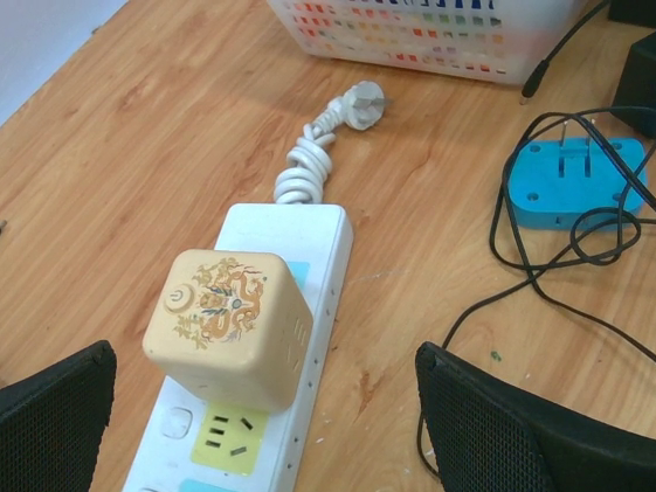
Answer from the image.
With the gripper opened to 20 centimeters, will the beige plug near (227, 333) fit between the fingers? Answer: Yes
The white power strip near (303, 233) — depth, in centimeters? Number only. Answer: 29.5
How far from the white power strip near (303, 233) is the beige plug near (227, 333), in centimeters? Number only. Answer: 10.9
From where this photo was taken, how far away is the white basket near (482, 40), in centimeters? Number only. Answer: 30.9
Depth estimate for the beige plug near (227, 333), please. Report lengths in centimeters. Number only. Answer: 20.5
